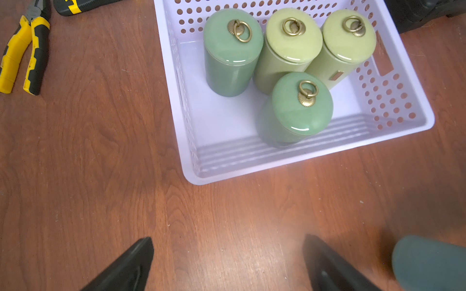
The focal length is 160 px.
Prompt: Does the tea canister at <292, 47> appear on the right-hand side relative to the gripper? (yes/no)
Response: yes

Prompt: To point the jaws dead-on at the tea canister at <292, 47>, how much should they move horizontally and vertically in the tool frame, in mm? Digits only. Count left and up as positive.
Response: -81, 103

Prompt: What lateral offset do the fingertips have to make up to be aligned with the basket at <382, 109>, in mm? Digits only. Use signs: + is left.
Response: -255

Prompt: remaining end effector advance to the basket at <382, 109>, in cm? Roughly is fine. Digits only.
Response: 21

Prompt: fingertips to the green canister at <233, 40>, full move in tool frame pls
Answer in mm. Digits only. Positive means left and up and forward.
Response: -6, 109, 177

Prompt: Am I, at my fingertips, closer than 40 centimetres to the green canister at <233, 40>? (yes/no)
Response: yes

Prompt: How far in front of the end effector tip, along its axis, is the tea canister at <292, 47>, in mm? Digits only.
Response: 182

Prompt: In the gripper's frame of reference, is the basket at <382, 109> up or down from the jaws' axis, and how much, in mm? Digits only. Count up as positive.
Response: 21

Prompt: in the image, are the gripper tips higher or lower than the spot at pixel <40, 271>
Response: higher

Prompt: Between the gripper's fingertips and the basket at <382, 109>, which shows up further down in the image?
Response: the gripper's fingertips

